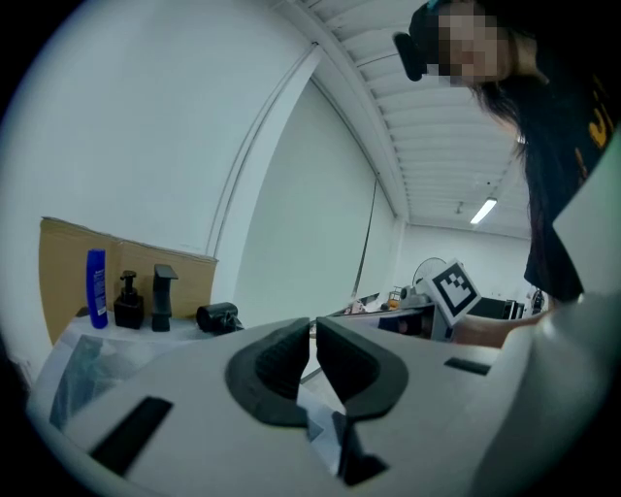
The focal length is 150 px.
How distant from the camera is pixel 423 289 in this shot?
0.167m

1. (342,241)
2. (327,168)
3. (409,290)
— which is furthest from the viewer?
(342,241)

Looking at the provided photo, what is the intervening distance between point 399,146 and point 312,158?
161.4cm

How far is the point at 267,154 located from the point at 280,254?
0.561m

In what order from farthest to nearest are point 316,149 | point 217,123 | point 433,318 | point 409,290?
point 316,149, point 217,123, point 409,290, point 433,318

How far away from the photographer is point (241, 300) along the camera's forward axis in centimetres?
70.5

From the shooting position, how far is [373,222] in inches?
82.70

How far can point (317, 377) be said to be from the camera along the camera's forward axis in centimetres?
107.0

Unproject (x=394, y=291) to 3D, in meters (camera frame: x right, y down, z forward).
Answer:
(2.002, 1.083, 3.169)

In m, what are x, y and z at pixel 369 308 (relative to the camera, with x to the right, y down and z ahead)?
(1.076, 1.142, 2.498)

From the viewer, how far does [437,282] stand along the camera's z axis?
149 millimetres

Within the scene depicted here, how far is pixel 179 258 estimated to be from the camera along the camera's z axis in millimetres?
339

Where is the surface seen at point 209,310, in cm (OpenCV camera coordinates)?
(-27.6, 17.2, 33.2)

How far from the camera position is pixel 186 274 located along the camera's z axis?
1.160 ft

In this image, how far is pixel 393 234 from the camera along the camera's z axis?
3240 mm

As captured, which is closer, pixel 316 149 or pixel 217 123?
pixel 217 123

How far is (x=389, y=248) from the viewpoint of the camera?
3169 mm

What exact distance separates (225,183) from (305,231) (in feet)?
2.139

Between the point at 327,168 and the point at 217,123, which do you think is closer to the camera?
the point at 217,123

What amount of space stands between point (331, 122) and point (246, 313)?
1.637 meters

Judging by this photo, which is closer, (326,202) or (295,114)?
(295,114)

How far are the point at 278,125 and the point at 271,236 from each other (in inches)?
22.06

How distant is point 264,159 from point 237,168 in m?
0.114
